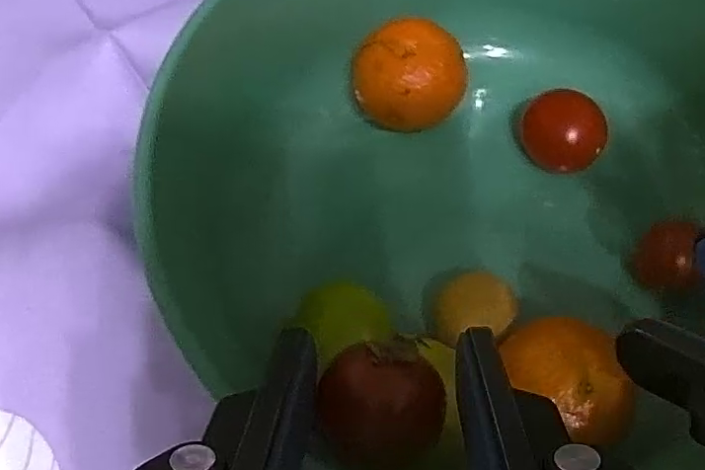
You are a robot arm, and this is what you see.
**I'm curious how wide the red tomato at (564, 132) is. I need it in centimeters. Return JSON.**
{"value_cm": 3.1}

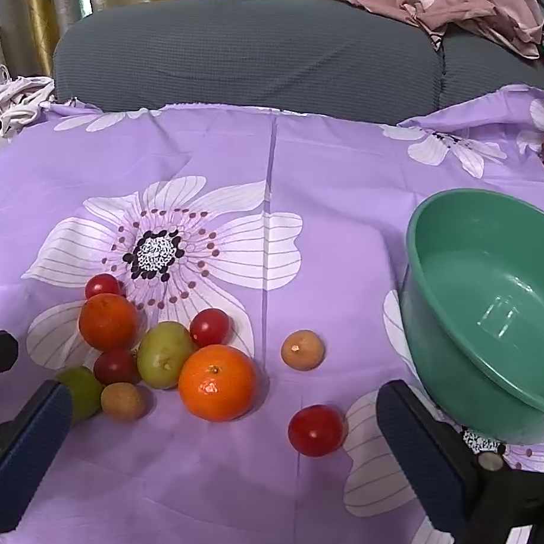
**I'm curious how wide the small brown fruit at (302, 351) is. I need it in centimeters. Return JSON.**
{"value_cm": 2.8}

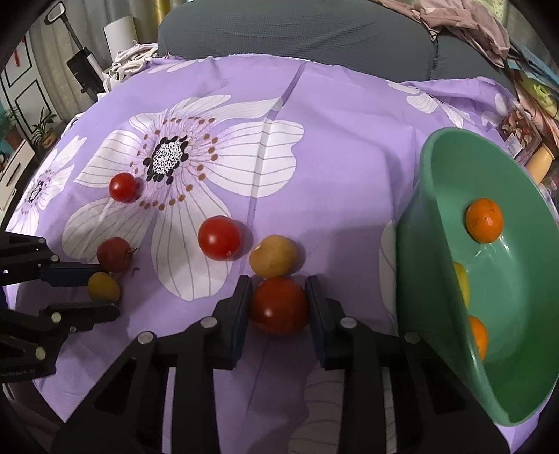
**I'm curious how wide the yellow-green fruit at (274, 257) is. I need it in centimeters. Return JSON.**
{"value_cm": 2.8}

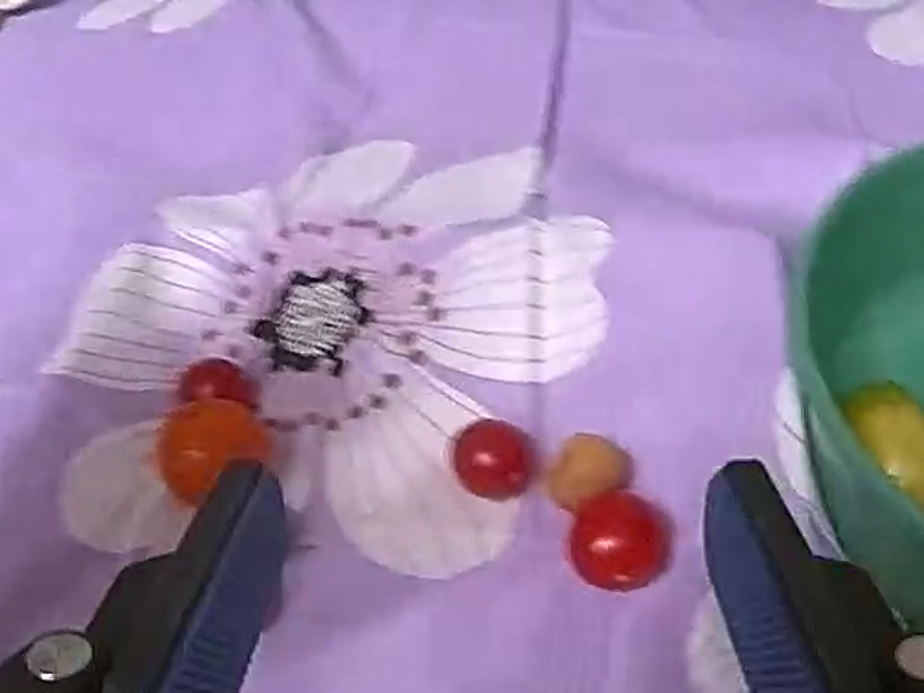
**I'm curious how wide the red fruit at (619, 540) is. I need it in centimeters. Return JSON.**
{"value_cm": 3.1}

